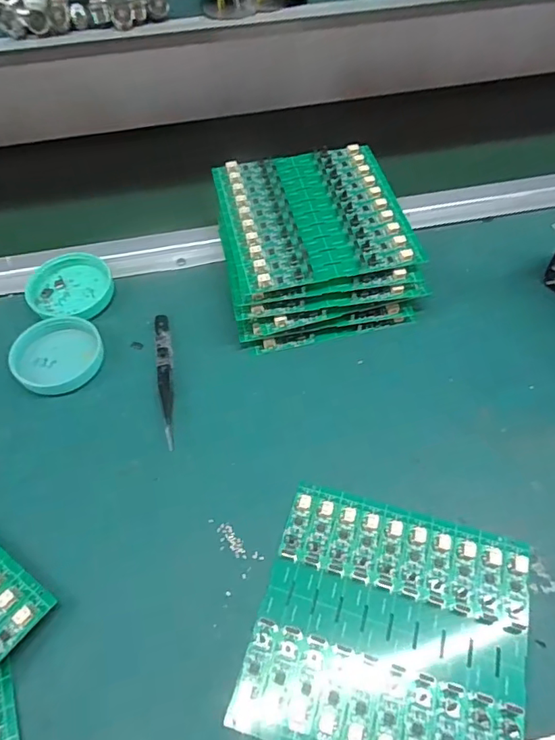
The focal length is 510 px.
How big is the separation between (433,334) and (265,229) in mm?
152

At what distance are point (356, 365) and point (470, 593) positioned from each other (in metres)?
0.168

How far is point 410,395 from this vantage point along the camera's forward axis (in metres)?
0.369

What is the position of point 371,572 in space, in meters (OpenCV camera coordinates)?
(0.054, 0.116, 0.292)

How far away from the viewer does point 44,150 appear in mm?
696

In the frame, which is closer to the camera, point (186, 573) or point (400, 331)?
point (186, 573)

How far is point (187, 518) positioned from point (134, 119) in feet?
1.782

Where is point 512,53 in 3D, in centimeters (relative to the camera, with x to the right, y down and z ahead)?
(28.0, -37.7, 60.6)

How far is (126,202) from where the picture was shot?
2.537ft

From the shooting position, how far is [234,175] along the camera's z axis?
0.413 metres

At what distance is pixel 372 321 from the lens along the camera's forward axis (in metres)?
0.393

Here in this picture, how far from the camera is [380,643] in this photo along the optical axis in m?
0.271

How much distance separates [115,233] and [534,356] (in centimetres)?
64.9

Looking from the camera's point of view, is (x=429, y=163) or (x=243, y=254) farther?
(x=429, y=163)

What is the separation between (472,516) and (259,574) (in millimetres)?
138

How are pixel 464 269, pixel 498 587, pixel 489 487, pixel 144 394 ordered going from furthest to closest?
pixel 464 269 > pixel 144 394 > pixel 489 487 > pixel 498 587

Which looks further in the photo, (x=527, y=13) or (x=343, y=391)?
(x=527, y=13)

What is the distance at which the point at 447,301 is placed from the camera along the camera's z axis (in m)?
0.411

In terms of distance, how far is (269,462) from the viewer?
33.8cm

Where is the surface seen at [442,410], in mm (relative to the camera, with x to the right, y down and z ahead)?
(117, 29, 362)

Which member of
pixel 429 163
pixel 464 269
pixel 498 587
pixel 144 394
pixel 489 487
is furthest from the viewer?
pixel 429 163

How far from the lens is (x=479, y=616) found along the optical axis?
0.277 meters

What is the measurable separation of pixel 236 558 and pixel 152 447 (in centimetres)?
9.5
